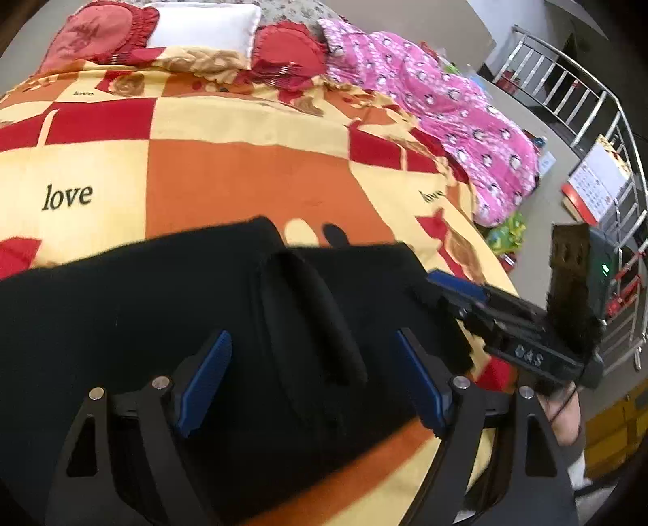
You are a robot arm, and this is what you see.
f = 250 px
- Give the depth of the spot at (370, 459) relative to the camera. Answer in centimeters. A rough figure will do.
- 12 cm
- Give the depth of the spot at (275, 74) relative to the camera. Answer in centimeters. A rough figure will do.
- 58 cm
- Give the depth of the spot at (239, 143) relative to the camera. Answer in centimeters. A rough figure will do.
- 22 cm
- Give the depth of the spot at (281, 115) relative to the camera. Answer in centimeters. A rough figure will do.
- 25 cm
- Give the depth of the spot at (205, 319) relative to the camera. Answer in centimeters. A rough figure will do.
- 11 cm
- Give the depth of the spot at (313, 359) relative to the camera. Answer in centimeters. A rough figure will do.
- 12 cm
